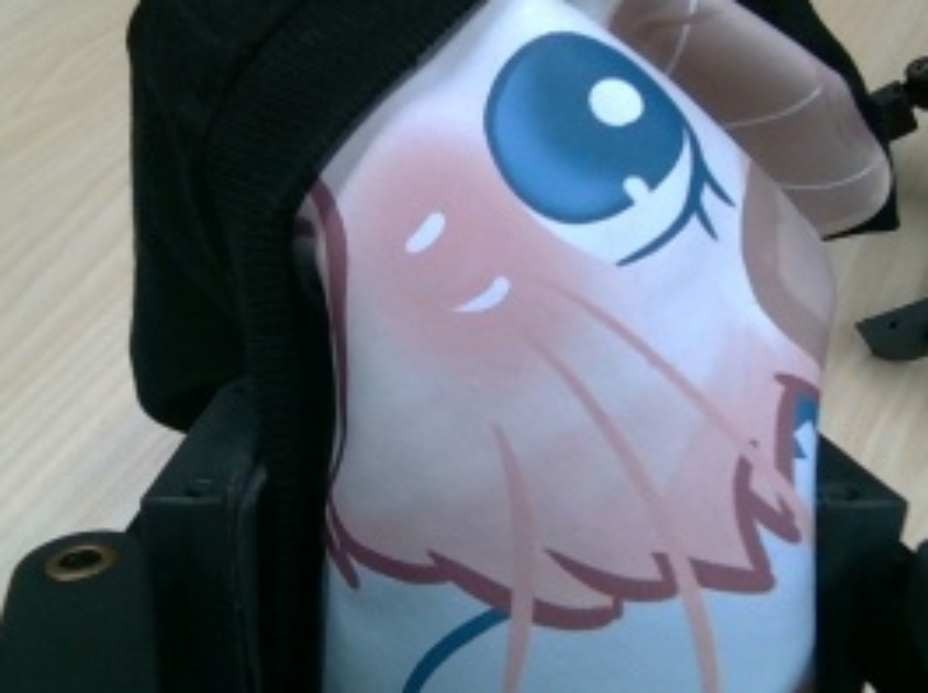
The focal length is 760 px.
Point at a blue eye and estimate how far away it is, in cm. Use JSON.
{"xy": [597, 152], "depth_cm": 6.2}
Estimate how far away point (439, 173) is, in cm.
6.1
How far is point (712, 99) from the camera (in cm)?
7.9
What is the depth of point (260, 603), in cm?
7.6
